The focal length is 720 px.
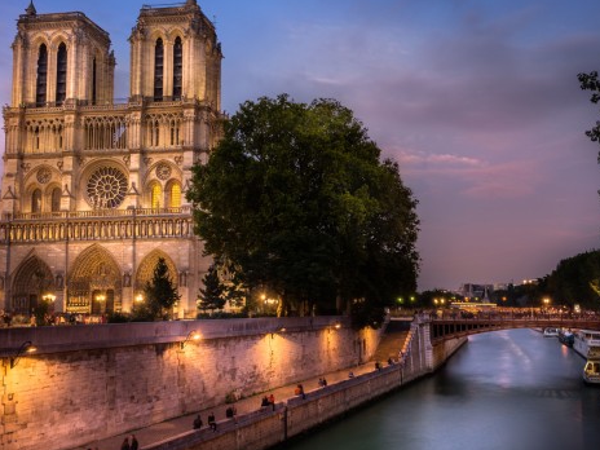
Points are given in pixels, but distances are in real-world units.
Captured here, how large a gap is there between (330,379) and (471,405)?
8252 mm

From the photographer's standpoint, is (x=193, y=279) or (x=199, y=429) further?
(x=193, y=279)

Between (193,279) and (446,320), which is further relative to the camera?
(193,279)

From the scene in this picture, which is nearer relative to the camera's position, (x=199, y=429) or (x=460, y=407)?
(x=199, y=429)

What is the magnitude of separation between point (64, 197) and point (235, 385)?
149ft

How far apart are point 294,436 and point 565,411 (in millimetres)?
17257

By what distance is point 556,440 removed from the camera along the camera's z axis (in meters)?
31.2

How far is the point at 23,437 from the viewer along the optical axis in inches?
768

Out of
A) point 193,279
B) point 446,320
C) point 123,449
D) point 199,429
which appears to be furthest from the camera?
point 193,279

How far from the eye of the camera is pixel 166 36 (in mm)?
73732

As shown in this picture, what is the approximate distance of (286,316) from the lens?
136ft

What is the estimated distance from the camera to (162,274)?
206ft

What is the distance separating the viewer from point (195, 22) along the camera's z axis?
73365 millimetres

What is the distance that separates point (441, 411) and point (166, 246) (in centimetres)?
3665

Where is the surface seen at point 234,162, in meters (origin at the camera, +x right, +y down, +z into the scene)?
(-3.83, -3.69, 42.32)

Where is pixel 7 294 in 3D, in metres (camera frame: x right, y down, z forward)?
(-28.08, 6.63, 69.94)

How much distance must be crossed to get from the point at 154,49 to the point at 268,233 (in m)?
40.2

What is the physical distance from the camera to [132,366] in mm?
24198

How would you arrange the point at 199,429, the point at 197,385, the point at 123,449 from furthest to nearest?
the point at 197,385, the point at 199,429, the point at 123,449

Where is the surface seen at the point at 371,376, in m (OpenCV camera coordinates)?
(3.96, 8.38, 39.55)

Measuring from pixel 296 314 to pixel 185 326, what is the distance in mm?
21170

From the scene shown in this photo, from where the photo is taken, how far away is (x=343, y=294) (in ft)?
157

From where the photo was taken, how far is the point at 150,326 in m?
25.0
